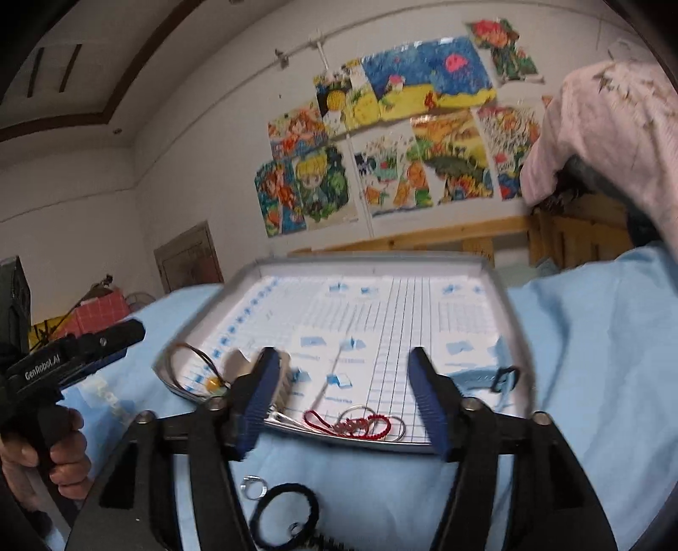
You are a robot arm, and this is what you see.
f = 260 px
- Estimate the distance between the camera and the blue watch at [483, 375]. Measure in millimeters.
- 165 millimetres
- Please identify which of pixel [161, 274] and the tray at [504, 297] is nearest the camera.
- the tray at [504, 297]
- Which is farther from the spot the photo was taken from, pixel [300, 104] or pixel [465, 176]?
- pixel [300, 104]
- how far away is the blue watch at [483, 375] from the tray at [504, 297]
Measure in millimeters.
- 106 millimetres
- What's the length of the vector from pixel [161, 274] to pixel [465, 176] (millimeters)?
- 2324 millimetres
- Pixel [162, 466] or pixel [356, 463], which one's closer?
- pixel [162, 466]
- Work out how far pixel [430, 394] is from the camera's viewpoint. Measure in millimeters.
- 82 millimetres
